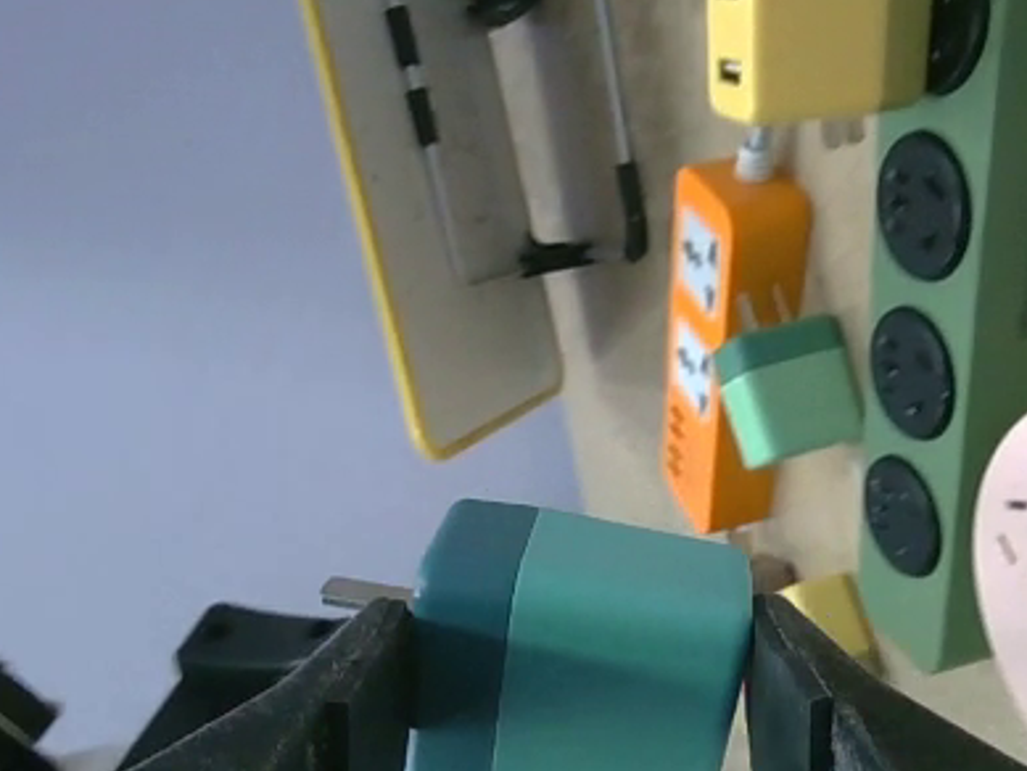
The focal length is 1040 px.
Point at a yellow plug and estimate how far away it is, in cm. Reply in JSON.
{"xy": [817, 1], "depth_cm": 21.8}
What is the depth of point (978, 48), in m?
0.223
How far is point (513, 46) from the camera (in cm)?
65.7
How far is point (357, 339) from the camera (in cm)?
76.3
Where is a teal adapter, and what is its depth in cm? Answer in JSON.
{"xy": [788, 378], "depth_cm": 35.5}
